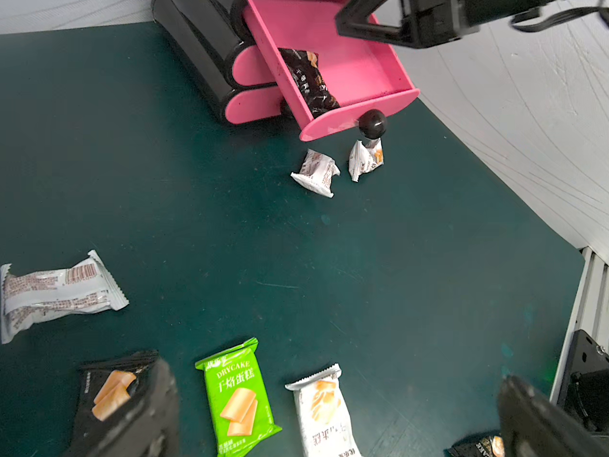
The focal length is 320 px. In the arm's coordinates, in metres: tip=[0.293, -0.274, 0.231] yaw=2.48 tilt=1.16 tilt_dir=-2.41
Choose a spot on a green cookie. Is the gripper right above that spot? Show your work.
Green cookie: pixel (237, 406)
Spot straight below the gripper: (235, 444)
Gap right in the picture ≈ -0.004 m
Gap up in the picture ≈ 0.023 m
Picture right, in the arm's axes = (cos(yaw), sin(yaw)) = (cos(2.48), sin(2.48)) = (-0.789, 0.614)
Picture up, in the arm's axes = (-sin(yaw), cos(yaw)) = (-0.614, -0.789)
Move = gap right · picture right + gap up · picture up = -0.004 · (-0.789, 0.614) + 0.023 · (-0.614, -0.789) = (-0.011, -0.021) m
Target = tip + move = (0.293, -0.274) + (-0.011, -0.021) = (0.282, -0.295) m
Distance to move = √((-0.011)² + (-0.021)²) = 0.024 m
Lined up (within 0.02 m)? 0.024 ≥ 0.02, so no
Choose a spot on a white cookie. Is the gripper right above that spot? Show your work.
White cookie: pixel (325, 426)
Spot straight below the gripper: (235, 444)
Gap right in the picture ≈ 0.071 m
Gap up in the picture ≈ 0.013 m
Picture right, in the arm's axes = (cos(yaw), sin(yaw)) = (cos(2.48), sin(2.48)) = (-0.789, 0.614)
Picture up, in the arm's axes = (-sin(yaw), cos(yaw)) = (-0.614, -0.789)
Move = gap right · picture right + gap up · picture up = 0.071 · (-0.789, 0.614) + 0.013 · (-0.614, -0.789) = (-0.064, 0.033) m
Target = tip + move = (0.293, -0.274) + (-0.064, 0.033) = (0.229, -0.241) m
Distance to move = √((-0.064)² + 0.033²) = 0.072 m
Lined up (within 0.02 m)? 0.072 ≥ 0.02, so no
